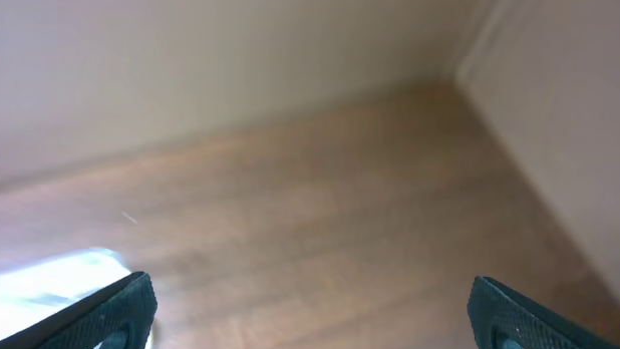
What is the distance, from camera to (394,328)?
41.6cm

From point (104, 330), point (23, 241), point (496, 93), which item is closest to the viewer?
point (104, 330)

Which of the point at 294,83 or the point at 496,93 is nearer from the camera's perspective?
the point at 294,83

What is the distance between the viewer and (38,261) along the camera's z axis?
0.450 metres

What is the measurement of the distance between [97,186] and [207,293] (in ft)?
0.828

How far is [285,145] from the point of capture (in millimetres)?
550

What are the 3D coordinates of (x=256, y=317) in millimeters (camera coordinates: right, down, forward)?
(-69, 184, 420)

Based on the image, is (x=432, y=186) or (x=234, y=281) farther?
(x=432, y=186)

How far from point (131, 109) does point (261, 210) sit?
0.761ft

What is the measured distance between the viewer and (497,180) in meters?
0.526

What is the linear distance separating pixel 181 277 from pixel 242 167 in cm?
18.5

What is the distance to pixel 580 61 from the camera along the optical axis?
0.411 m

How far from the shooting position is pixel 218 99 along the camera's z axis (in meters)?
0.494

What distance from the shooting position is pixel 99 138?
0.483 m

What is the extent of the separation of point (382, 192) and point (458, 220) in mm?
120

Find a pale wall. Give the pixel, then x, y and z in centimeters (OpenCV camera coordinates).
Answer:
(244, 52), at (-8.8, -16.3, 43.3)

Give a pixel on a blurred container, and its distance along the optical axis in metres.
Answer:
(53, 278), 0.434 metres

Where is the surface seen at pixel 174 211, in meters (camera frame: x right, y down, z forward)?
(-0.204, 0.055, 0.490)

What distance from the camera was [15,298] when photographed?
0.421 m
